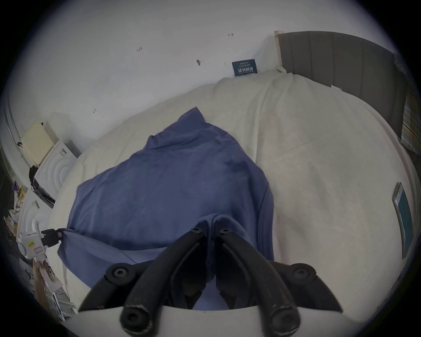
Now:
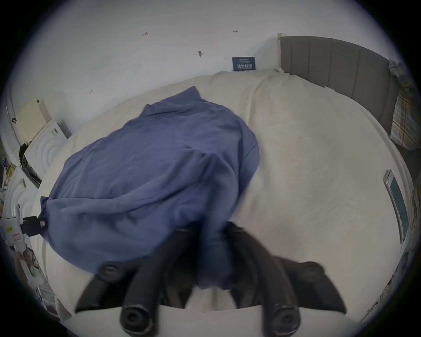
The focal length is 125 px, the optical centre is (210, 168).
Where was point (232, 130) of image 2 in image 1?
[240, 168]
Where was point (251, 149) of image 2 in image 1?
[260, 194]
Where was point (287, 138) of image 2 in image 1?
[297, 172]
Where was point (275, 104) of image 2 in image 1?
[283, 123]
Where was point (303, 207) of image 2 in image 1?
[305, 251]
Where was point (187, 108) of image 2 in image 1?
[192, 138]
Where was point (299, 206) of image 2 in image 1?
[302, 251]
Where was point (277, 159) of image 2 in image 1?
[286, 202]
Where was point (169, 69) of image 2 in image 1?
[169, 82]
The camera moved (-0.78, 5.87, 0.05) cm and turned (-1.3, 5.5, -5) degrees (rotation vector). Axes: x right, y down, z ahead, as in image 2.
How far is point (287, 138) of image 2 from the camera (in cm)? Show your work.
Match in image 1: (297, 172)
Lens distortion: too large to triangulate
Depth by eye ~ 16.5 cm
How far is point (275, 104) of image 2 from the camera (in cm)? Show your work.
Match in image 1: (283, 123)
Lens distortion: too large to triangulate
Depth by eye ~ 23.4 cm
